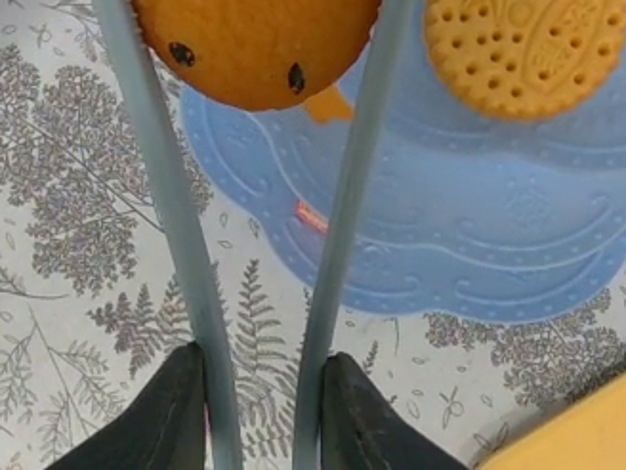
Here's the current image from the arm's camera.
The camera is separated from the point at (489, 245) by 0.394 meters.
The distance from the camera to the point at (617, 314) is 0.403 meters.
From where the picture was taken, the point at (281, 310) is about 0.409 meters away.
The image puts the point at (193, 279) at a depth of 0.140 meters.
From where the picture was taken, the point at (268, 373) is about 0.408 meters away.
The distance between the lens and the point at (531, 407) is 0.402 meters.
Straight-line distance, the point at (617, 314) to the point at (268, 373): 0.171 meters.
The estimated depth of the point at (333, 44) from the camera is 0.127 meters.
